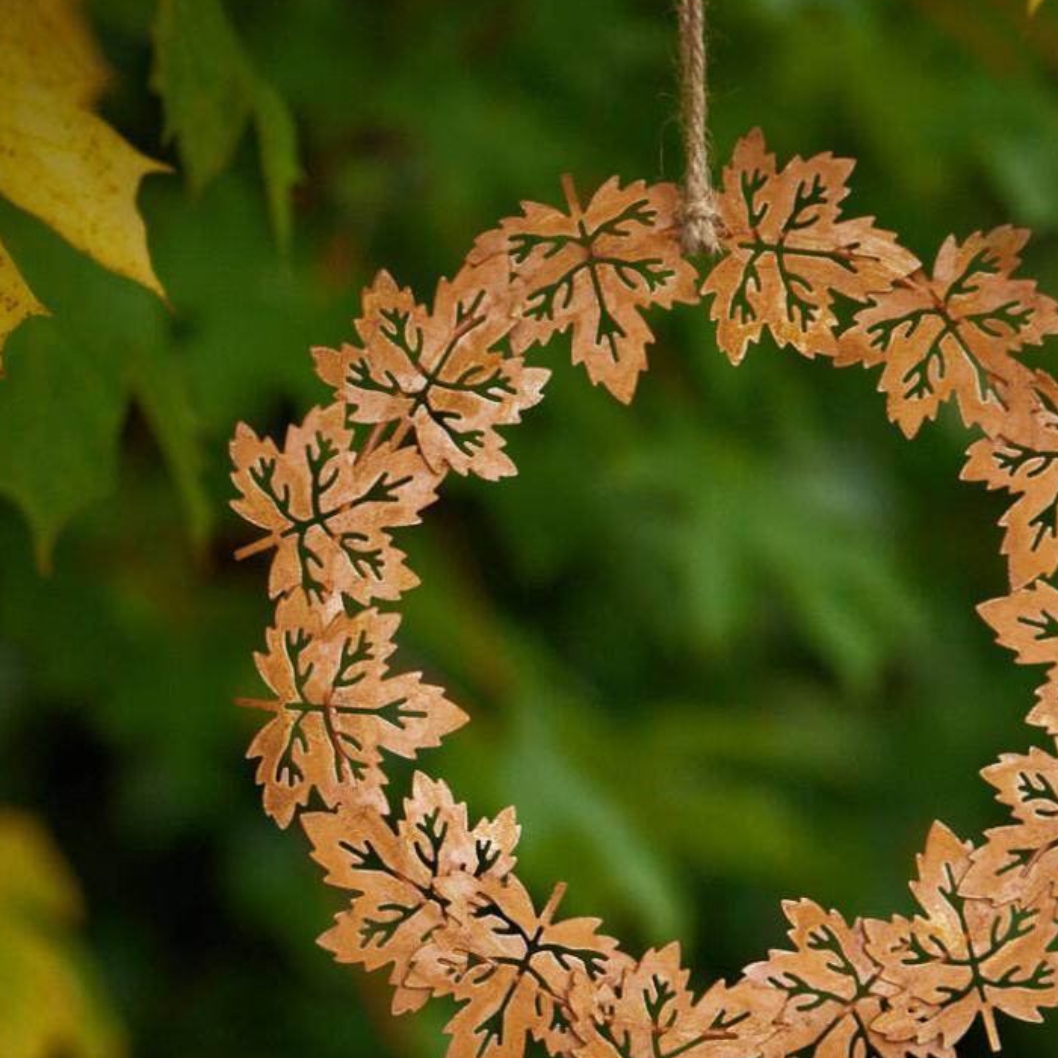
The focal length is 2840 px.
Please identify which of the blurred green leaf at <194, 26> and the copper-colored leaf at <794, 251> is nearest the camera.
The copper-colored leaf
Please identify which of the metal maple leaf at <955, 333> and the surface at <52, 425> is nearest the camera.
The metal maple leaf at <955, 333>
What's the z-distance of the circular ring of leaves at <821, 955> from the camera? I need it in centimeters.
80.4cm
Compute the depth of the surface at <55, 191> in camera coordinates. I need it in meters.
0.913m
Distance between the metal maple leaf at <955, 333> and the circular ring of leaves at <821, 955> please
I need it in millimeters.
187mm
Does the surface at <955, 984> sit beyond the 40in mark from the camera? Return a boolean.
False
